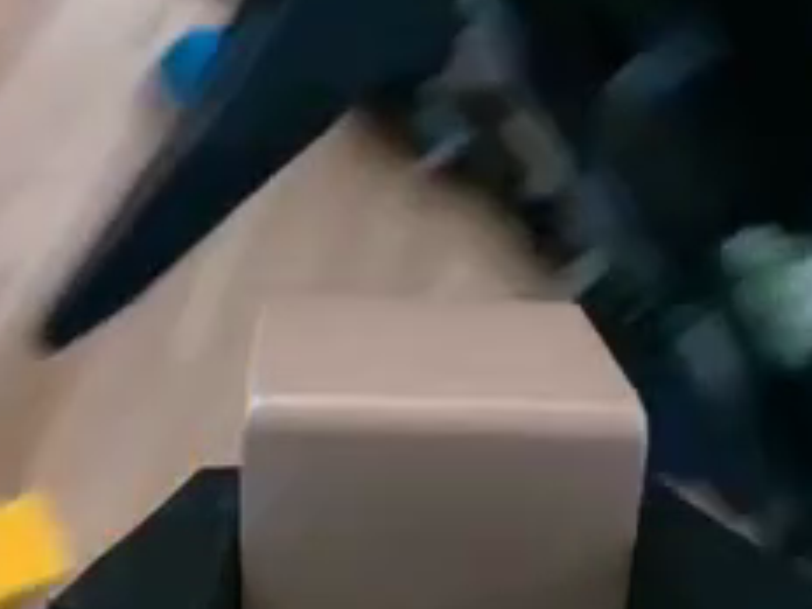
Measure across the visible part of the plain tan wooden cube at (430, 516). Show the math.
Actual size ≈ 3.1 cm
Endpoints: (243, 516), (635, 516)
Size in the image = 635 − 243 = 392 px
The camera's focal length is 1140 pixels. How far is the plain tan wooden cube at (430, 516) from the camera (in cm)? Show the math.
Distance = focal length × actual size ÷ size in the image = 1140 × 3.1 ÷ 392 = 9.0 cm
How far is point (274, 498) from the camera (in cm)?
9.0
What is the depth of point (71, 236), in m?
0.503
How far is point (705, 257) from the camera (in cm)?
19.4
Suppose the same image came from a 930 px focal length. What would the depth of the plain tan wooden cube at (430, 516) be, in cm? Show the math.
Distance = focal length × actual size ÷ size in the image = 930 × 3.1 ÷ 392 = 7.4 cm
